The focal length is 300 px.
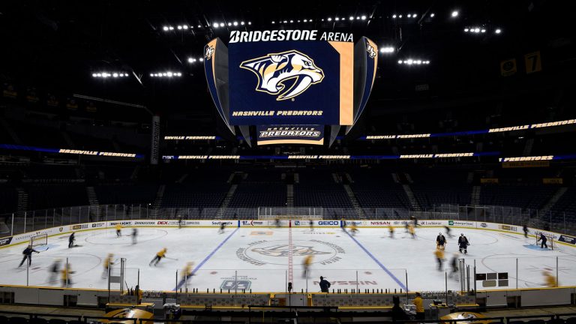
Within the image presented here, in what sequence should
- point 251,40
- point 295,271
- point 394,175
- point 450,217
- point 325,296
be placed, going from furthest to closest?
point 394,175 > point 450,217 > point 251,40 > point 295,271 > point 325,296

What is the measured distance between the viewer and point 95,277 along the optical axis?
48.4ft

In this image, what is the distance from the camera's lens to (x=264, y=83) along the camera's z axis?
1906 centimetres

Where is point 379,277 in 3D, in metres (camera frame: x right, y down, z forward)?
(4.46, 5.63, 14.44)

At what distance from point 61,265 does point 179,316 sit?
1112 centimetres

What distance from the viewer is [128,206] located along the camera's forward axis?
34000 mm

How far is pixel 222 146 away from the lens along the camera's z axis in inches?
2052

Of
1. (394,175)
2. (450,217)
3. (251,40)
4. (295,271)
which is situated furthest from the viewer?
(394,175)

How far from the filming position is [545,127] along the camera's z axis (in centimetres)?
3678

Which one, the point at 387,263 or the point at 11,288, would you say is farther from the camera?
the point at 387,263

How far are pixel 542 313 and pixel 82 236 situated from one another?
32.0 meters

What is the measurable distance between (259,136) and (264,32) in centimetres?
764

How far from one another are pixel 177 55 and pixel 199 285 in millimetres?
25376

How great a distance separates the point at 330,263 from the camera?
17719 millimetres

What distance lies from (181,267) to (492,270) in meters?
16.8

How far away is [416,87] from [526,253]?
96.0 ft

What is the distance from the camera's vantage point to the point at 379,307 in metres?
9.64

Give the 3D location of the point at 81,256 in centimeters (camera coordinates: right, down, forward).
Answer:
(-1353, 617, 1934)

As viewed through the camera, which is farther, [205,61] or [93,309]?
[205,61]

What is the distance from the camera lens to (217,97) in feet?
63.7

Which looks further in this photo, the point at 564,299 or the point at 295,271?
the point at 295,271

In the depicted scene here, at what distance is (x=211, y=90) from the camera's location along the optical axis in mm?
19391

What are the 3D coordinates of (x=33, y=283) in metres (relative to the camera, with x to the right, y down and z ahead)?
(-11.71, 5.60, 13.58)
